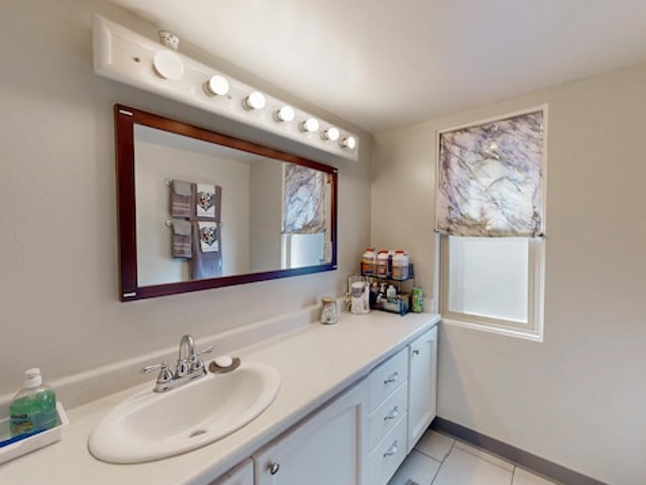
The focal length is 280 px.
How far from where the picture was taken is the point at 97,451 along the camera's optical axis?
78 cm

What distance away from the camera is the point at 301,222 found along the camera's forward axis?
1.70 m

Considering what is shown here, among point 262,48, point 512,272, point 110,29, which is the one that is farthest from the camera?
point 512,272

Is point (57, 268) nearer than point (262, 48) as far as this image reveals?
Yes

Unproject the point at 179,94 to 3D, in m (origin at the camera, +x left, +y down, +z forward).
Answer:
(0.50, -0.54, 1.11)

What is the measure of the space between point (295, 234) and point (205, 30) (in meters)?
0.97

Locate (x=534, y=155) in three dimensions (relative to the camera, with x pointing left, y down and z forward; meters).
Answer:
(-1.18, -0.48, 1.37)

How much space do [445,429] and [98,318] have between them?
77.6 inches

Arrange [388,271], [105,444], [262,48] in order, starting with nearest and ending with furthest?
[105,444] < [262,48] < [388,271]

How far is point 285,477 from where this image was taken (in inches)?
35.3

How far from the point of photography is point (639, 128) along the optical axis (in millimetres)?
1050

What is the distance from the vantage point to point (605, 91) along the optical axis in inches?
44.7

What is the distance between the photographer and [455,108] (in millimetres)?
1614

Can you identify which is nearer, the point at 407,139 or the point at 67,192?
the point at 67,192

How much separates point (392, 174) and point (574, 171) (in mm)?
1079

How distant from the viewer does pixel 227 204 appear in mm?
1356

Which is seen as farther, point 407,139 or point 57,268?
point 407,139

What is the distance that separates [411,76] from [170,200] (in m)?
1.23

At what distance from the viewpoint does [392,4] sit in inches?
36.1

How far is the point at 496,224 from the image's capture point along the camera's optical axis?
151 centimetres

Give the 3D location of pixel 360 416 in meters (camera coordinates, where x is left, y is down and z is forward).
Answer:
(-0.17, 0.73, 1.15)

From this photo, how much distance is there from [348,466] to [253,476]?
49 centimetres

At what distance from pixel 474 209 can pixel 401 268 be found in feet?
1.98
